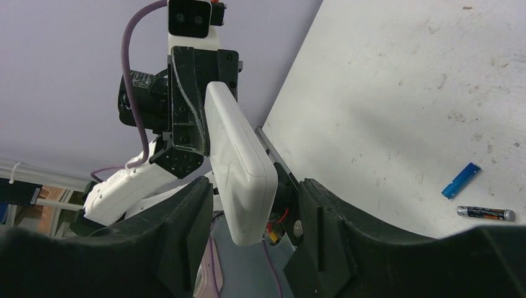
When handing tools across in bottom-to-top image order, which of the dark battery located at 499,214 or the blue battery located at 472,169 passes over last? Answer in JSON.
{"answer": "the blue battery"}
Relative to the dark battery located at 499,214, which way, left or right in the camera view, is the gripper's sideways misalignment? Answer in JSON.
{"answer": "left"}
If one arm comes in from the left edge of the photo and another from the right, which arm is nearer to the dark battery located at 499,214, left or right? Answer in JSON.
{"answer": "right"}
